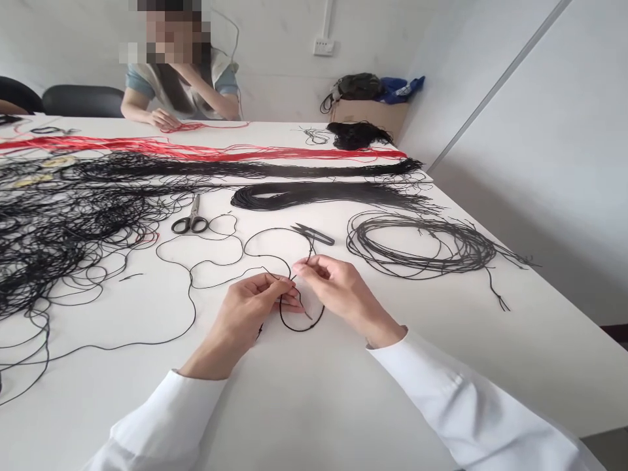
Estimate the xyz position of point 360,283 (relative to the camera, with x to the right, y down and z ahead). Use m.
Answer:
(0.055, 0.077, 0.251)

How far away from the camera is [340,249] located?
0.39 meters

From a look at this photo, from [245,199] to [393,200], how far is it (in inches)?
13.96

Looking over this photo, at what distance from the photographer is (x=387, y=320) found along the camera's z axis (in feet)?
0.71

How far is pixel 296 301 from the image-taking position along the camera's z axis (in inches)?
11.09

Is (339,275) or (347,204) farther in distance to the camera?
(347,204)

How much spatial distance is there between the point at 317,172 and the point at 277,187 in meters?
0.14

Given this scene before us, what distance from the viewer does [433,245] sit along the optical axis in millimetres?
419

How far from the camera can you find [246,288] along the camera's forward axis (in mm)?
258

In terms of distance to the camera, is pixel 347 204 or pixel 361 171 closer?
pixel 347 204

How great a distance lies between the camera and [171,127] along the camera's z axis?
27.24 inches

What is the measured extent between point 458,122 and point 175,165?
1.62 metres

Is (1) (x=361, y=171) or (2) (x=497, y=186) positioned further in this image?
(2) (x=497, y=186)

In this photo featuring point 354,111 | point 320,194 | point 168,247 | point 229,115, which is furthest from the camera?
point 354,111

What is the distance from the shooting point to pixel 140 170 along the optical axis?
0.50m

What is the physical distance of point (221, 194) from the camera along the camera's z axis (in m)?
0.48

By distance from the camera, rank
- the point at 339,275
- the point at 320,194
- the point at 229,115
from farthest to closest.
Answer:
1. the point at 229,115
2. the point at 320,194
3. the point at 339,275

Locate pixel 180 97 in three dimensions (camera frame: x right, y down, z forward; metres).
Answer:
(-0.556, -0.761, 0.837)

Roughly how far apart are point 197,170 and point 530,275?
77.9 cm

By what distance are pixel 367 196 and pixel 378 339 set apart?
1.353 ft

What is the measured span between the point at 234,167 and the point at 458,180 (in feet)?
3.89

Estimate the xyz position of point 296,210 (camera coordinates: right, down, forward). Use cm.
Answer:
(-3.9, -7.2, 45.6)

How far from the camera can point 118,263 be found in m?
0.33
